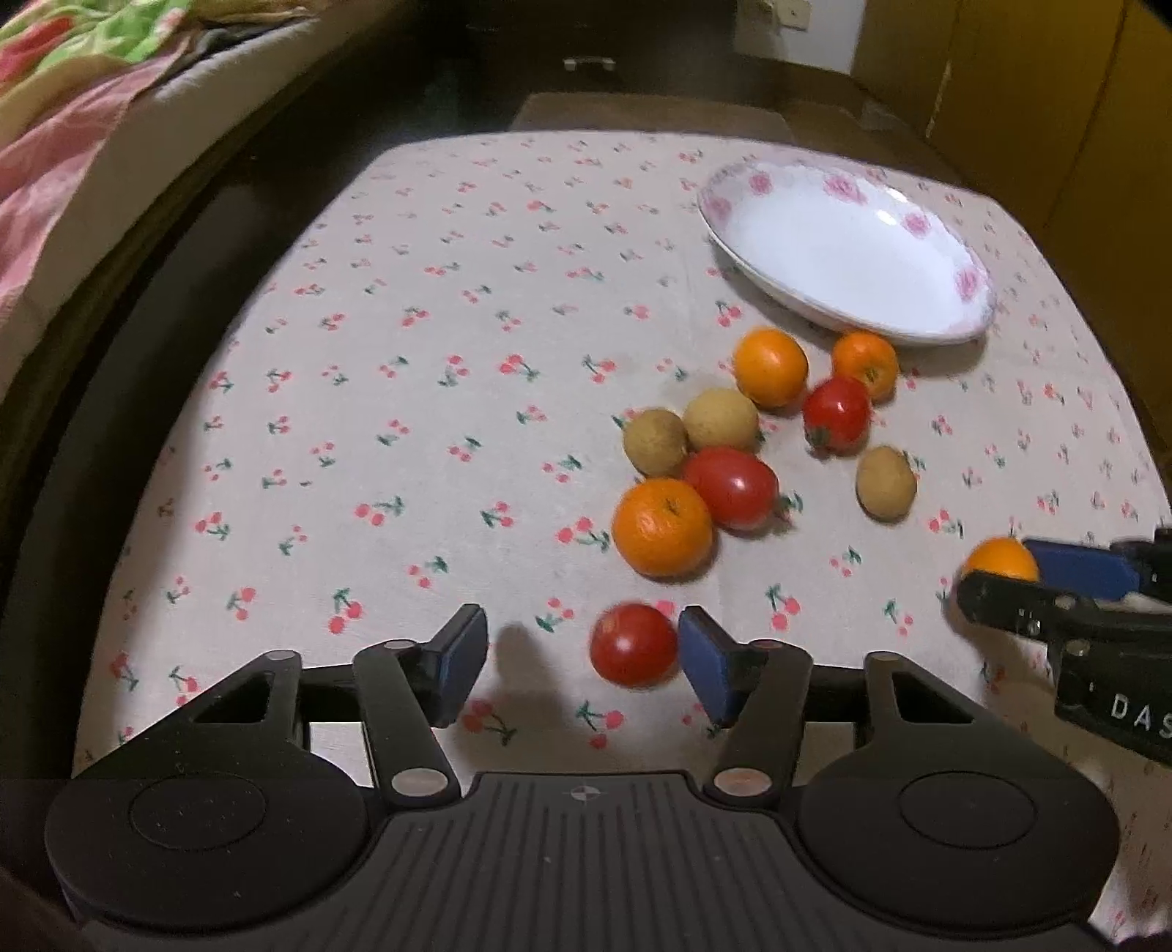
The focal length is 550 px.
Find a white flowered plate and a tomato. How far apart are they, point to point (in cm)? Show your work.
White flowered plate: pixel (832, 242), depth ≈ 29.8 cm
Tomato: pixel (734, 484), depth ≈ 18.8 cm
Gap in the image plane ≈ 18.9 cm
Depth gap = 29.8 − 18.8 = 11.0 cm
Distance = √(gap in the image plane² + depth gap²) = √(18.9² + 11.0²) = 21.9 cm
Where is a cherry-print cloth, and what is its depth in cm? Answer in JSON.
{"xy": [396, 444], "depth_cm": 22.4}
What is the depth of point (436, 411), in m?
0.233
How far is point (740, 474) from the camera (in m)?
0.189
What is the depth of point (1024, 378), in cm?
25.0
